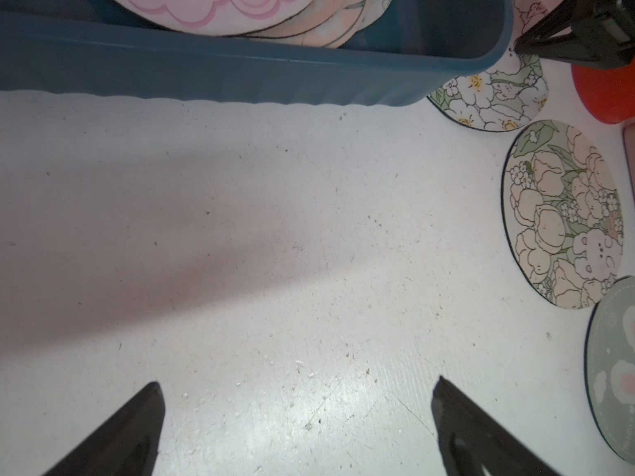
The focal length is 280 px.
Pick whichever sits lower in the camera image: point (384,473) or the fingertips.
In the camera image, point (384,473) appears lower than the fingertips.

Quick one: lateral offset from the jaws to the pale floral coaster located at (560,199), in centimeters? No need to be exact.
Seen from the wrist camera, the pale floral coaster located at (560,199) is offset from the fingertips by 27 cm right.

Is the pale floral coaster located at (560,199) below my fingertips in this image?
No.

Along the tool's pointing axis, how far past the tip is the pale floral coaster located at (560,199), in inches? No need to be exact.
Only counting the approach direction, the pale floral coaster located at (560,199) is forward of the fingertip plane by 8 in.

